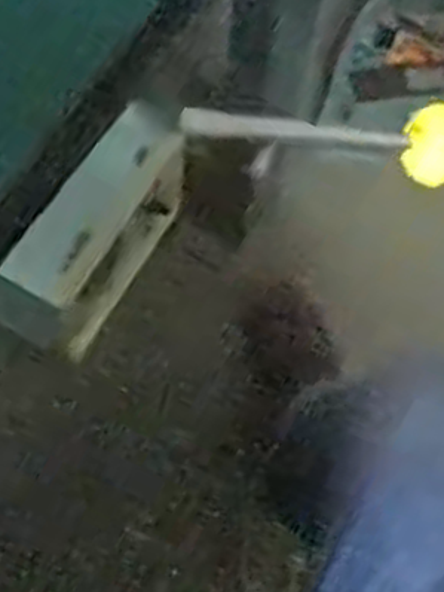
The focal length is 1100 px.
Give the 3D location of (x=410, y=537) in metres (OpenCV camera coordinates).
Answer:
(0.108, 0.138, 0.628)

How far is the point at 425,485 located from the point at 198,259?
0.885ft

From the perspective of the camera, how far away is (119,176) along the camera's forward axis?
1.18 m

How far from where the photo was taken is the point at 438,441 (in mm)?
663

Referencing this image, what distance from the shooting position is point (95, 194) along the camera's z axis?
1186 millimetres

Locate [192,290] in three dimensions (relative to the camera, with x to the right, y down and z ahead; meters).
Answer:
(-0.023, -0.004, 0.848)

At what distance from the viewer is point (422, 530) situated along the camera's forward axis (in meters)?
0.63

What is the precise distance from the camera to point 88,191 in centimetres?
118.3

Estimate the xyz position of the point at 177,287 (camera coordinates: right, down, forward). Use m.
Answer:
(-0.034, -0.006, 0.846)

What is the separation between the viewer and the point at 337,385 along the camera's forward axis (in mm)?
697

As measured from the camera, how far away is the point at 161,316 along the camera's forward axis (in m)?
0.87

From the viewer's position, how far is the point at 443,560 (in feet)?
2.00

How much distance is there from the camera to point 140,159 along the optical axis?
1.17 metres
